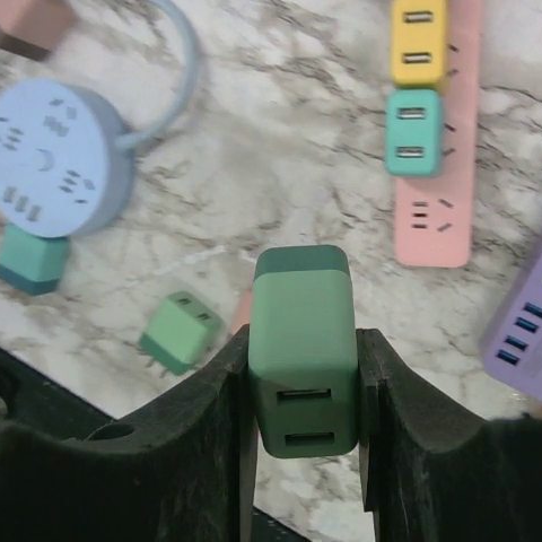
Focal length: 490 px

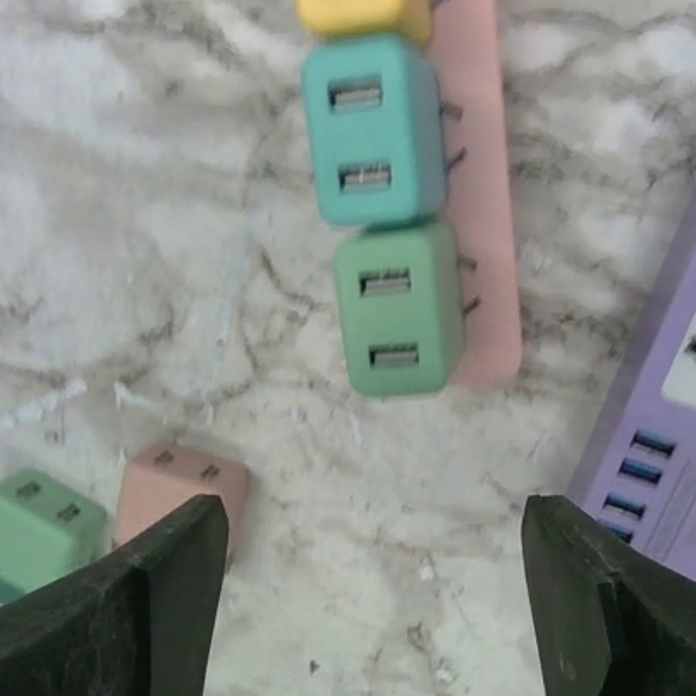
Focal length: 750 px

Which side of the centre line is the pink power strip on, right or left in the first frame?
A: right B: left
A
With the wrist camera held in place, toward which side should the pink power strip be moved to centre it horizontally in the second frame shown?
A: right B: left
B
